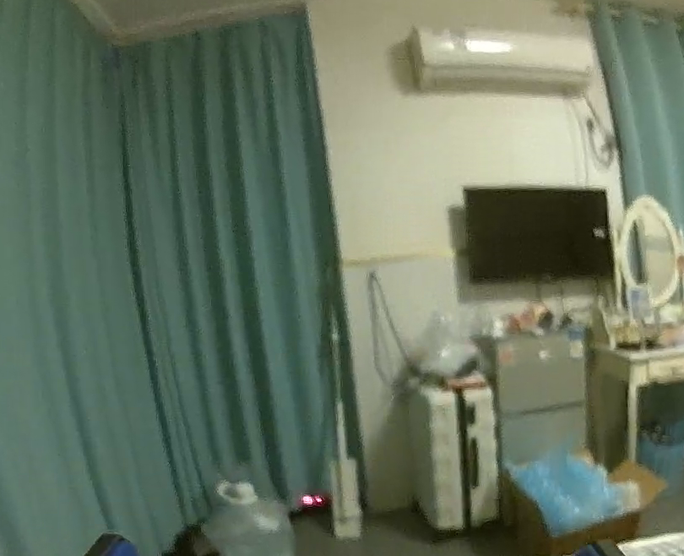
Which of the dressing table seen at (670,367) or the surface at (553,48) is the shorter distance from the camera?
The dressing table seen at (670,367)
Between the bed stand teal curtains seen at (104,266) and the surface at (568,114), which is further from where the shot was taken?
The surface at (568,114)
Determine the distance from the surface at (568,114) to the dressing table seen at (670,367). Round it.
1.3 metres
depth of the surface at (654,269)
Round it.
2.2 metres
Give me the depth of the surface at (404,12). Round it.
2.3 metres
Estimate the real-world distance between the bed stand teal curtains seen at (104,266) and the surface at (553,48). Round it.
2.2 metres
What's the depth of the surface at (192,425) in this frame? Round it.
2.2 metres
